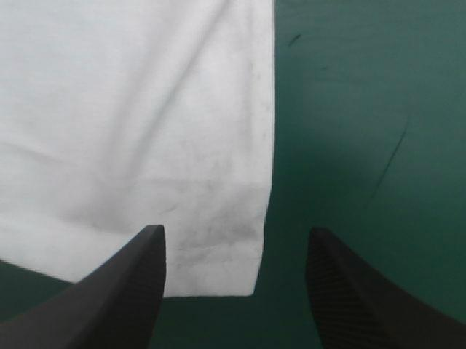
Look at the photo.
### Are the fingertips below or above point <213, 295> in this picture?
above

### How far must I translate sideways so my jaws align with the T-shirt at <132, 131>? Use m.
0.046 m to the left

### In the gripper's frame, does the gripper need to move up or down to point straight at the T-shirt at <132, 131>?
up

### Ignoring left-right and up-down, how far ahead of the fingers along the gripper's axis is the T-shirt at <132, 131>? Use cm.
5.2 cm

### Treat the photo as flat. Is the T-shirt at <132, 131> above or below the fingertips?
above

